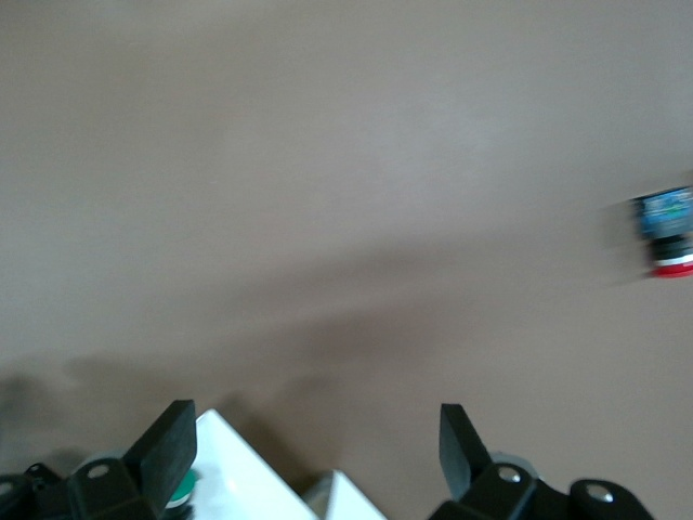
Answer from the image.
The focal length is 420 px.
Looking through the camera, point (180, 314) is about 448 mm away.
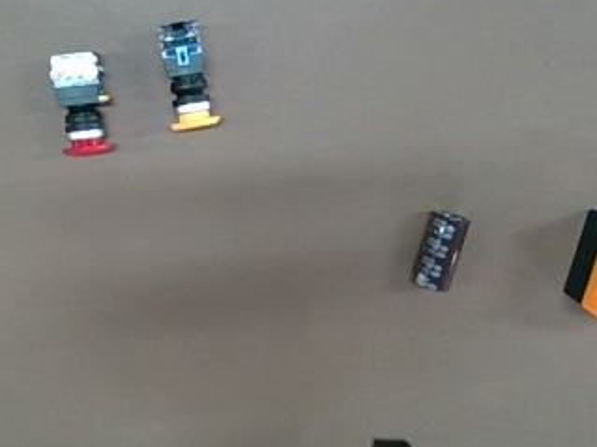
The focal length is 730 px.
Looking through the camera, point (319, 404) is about 649 mm away.
